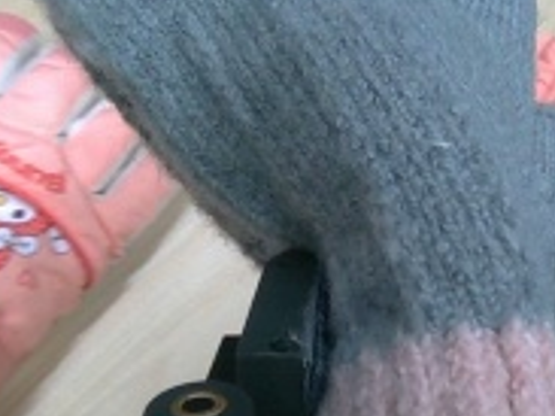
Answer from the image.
Q: Camera-to-grey knitted glove at (356, 122) range?
1) 13.7 centimeters 2) 21.1 centimeters 3) 8.9 centimeters
A: 3)
Q: How far does the camera sit from the spot at pixel (477, 238)?
1) 12.2 centimeters 2) 8.0 centimeters
A: 2)
Q: how far away is the spot at pixel (404, 68) from the camera in this shot
1) 9.3 centimeters 2) 4.7 centimeters
A: 1)
Q: What distance separates the spot at pixel (489, 335) from the camera?
1) 3.6 centimeters 2) 7.4 centimeters
A: 2)
Q: Depth of the spot at pixel (386, 201) from the viewer?
1) 15.8 centimeters 2) 8.4 centimeters 3) 4.5 centimeters 4) 2.4 centimeters
A: 2)
Q: How much greater is the camera distance to the spot at pixel (162, 80) than to the spot at pixel (292, 405)?
1) 4.5 centimeters 2) 15.0 centimeters 3) 8.2 centimeters 4) 2.5 centimeters
A: 4)
